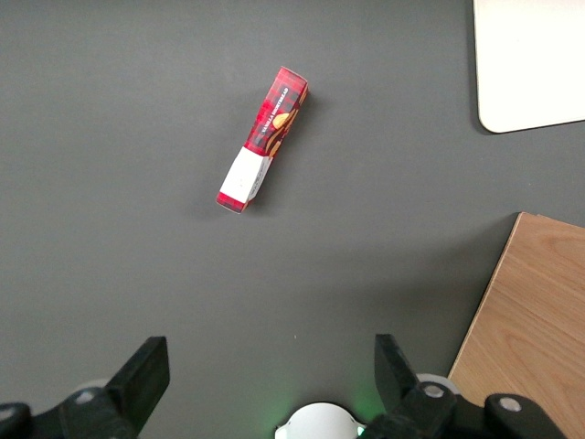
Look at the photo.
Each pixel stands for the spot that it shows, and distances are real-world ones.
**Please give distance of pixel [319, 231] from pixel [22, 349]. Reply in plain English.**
Best guess: 0.629 m.

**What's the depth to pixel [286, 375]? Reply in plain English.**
Around 0.689 m.

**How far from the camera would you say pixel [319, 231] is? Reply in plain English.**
0.624 m, roughly.

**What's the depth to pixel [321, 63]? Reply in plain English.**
It's about 0.563 m away.

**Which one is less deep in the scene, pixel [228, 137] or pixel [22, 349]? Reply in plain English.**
Pixel [228, 137].

